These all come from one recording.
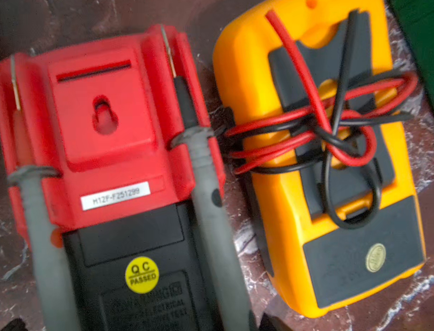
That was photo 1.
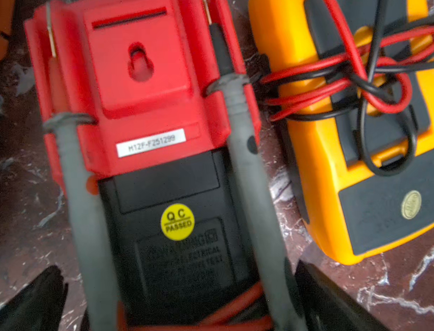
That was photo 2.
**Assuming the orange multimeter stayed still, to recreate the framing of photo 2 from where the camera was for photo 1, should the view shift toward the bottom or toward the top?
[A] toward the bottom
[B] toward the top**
A

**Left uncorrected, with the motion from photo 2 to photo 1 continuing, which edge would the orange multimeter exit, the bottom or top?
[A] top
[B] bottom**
B

